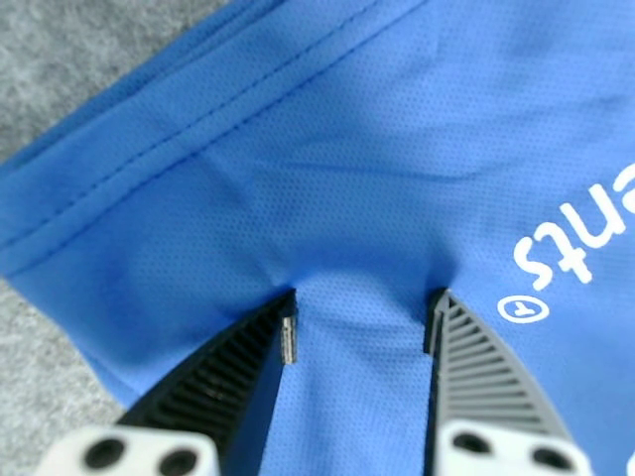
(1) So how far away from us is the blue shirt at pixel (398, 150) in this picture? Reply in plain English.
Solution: Looking through the camera, the blue shirt at pixel (398, 150) is about 5 in away.
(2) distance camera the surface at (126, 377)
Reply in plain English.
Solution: The surface at (126, 377) is at a depth of 5 in.
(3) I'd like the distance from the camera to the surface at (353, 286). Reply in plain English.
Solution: The surface at (353, 286) has a depth from the camera of 5 in.
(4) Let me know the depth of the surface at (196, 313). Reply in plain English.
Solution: The distance from the camera to the surface at (196, 313) comes out to 5 in.
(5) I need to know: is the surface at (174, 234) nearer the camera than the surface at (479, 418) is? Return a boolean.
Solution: false
